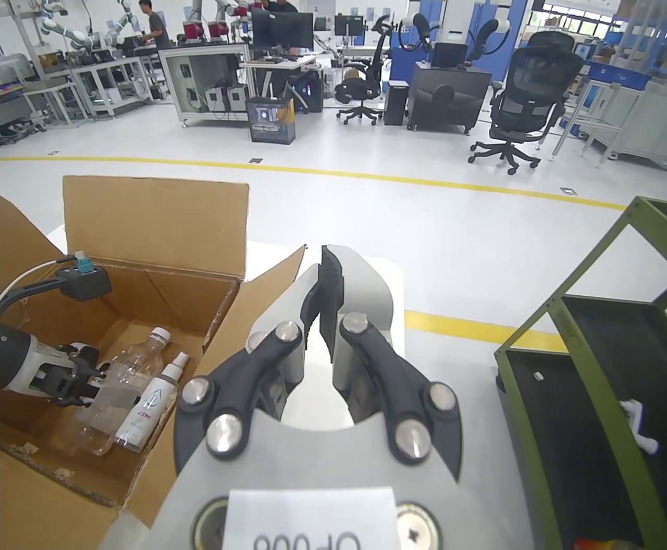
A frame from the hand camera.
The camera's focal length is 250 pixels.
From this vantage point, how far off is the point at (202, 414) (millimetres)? ~64 millimetres
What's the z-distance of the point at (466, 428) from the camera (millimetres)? ~783 millimetres
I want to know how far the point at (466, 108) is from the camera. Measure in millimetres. ~2751 millimetres
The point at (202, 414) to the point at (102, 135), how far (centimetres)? ~474 centimetres
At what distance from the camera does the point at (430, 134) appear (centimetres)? ~294 centimetres
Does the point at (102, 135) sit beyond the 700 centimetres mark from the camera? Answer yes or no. No
